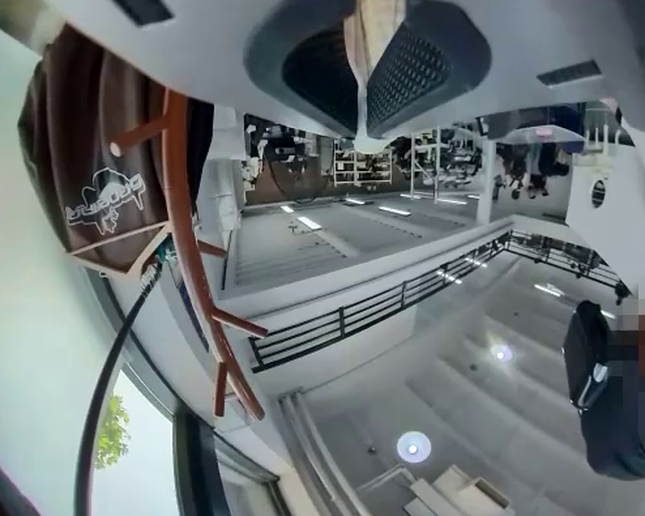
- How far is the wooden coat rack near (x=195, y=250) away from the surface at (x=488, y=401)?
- 5.90 m
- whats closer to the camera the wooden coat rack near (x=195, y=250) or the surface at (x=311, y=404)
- the wooden coat rack near (x=195, y=250)
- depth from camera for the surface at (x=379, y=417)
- 3.51 m
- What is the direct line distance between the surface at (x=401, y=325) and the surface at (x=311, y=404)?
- 2.36 m
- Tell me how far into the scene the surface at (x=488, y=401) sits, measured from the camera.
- 3.07 m
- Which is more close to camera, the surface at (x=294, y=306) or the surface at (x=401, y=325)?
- the surface at (x=294, y=306)
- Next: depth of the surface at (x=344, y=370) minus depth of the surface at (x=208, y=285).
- 3.27 m
